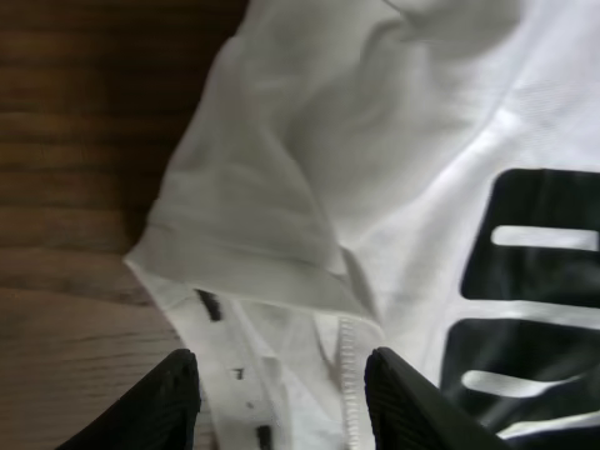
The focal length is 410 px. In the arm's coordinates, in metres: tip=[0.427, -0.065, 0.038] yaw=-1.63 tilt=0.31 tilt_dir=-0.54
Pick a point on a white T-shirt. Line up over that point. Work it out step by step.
White T-shirt: at (418, 205)
Where the gripper would land: (262, 304)
Gap right in the image ~ 0.052 m
Gap up in the image ~ 0.033 m
Image right, in the arm's axes = (cos(yaw), sin(yaw)) = (cos(-1.63), sin(-1.63)) = (-0.059, -0.998)
Image up, in the arm's axes = (-sin(yaw), cos(yaw)) = (0.998, -0.059)
Move = gap right * image right + gap up * image up = 0.052 * (-0.059, -0.998) + 0.033 * (0.998, -0.059) = (0.030, -0.054) m
Goal = tip + move = (0.427, -0.065) + (0.030, -0.054) = (0.457, -0.119) m
Length of the move = sqrt(0.030**2 + (-0.054)**2) = 0.062 m
Lined up to begin with (within 0.02 m)? 0.062 >= 0.02, so no
